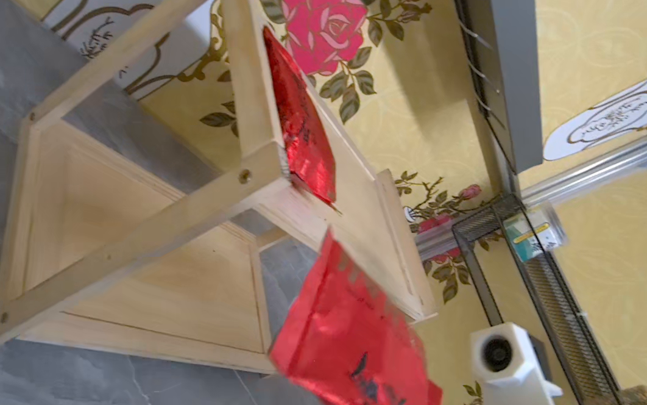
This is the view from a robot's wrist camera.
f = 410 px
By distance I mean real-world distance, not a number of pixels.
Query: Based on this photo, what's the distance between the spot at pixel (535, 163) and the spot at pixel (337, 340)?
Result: around 48.4 centimetres
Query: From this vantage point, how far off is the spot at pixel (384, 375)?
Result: around 14.3 centimetres
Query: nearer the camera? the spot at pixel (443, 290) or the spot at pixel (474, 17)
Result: the spot at pixel (474, 17)
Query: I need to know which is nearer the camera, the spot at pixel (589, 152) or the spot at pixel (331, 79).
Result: the spot at pixel (331, 79)
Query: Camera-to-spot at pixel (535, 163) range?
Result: around 52.9 centimetres
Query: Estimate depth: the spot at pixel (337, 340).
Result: around 13.3 centimetres
